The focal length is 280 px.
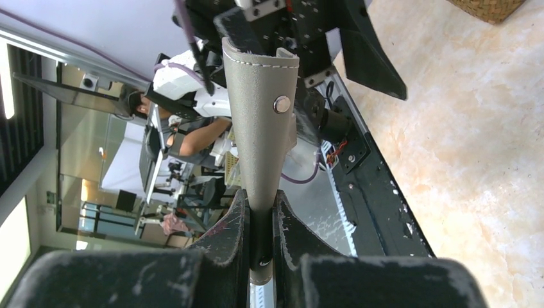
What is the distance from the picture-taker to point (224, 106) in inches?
22.24

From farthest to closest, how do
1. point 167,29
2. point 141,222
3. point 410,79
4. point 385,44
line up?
point 141,222 > point 167,29 > point 385,44 > point 410,79

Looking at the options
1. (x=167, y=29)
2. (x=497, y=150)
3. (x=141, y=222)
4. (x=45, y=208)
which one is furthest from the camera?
(x=45, y=208)

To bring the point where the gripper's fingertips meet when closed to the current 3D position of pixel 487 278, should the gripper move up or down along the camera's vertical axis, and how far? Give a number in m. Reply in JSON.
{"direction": "down", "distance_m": 0.107}

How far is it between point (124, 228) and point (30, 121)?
192.7 cm

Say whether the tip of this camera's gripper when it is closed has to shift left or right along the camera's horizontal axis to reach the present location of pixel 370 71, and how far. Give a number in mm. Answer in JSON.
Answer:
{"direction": "right", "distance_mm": 88}

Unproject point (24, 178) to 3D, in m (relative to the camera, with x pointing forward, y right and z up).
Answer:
(3.636, -3.292, -0.293)

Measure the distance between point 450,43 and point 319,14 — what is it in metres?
0.28

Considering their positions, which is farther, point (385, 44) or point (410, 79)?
point (385, 44)

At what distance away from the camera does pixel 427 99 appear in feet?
1.38

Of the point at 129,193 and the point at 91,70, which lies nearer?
the point at 91,70

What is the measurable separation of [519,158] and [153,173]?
83.3cm

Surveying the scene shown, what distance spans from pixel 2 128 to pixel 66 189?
1098mm

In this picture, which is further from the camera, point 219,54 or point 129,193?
point 129,193

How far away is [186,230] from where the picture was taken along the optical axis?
352.9cm

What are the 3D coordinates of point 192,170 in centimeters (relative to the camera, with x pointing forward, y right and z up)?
(330.9, -94.7, -17.1)

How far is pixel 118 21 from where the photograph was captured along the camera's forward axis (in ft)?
2.32

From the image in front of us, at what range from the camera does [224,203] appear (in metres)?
3.05

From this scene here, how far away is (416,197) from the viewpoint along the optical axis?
0.39 m

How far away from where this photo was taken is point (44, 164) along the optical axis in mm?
3759

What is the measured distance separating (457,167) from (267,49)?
282mm

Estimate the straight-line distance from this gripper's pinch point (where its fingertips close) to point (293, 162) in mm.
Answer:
634

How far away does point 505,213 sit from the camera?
28.7 centimetres

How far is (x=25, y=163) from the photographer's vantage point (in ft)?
12.14

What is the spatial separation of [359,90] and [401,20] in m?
0.15

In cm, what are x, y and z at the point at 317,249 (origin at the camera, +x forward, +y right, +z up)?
(7.6, 1.2, -2.6)

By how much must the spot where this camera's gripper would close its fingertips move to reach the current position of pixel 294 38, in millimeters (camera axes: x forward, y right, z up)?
(104, 24, 127)
